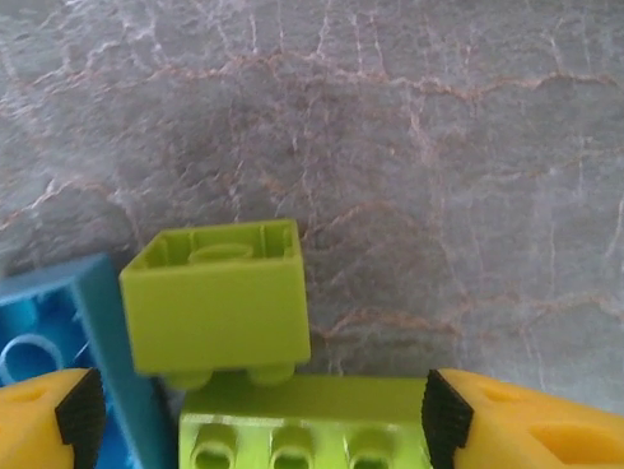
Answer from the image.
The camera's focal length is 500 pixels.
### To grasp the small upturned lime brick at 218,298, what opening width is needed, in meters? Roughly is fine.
0.03 m

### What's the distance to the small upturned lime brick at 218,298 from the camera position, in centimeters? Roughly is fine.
9 cm

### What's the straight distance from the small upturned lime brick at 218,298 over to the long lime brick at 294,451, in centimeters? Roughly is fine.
4 cm

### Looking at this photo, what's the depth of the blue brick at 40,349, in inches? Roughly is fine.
4 in

